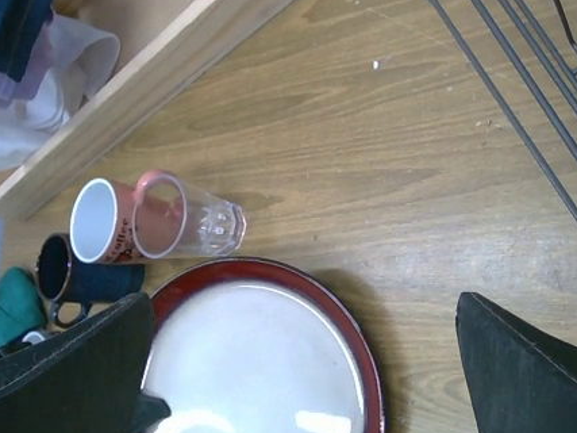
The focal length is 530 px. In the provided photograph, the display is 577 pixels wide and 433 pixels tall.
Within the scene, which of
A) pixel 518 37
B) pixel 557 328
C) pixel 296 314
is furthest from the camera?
pixel 296 314

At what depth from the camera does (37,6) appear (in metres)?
0.457

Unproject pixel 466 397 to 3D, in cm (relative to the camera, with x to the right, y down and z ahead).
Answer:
(10.5, 10.6, 30.2)

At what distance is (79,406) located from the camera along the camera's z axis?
0.106 metres

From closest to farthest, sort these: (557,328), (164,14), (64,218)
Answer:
(557,328) < (164,14) < (64,218)

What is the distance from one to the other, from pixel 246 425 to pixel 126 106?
0.329 meters

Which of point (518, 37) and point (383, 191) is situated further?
point (383, 191)

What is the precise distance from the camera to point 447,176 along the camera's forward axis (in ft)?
1.090

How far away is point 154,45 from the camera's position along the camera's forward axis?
48.2 centimetres

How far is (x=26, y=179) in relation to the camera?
639 millimetres

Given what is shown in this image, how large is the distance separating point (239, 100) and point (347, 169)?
0.142 metres

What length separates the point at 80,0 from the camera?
0.690 meters

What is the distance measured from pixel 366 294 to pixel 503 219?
104mm

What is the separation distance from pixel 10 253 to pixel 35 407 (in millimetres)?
742

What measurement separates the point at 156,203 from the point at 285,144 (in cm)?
11.3

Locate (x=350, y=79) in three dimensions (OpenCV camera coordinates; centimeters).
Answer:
(4.7, -10.2, 39.6)

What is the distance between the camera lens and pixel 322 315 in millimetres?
367

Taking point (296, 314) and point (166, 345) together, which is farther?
point (166, 345)

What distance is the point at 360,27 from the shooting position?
0.398 meters

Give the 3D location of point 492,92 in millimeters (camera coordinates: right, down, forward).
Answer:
(124, -75, 317)

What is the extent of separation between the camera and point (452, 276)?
1.049ft

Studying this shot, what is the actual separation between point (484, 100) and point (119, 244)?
0.946 ft
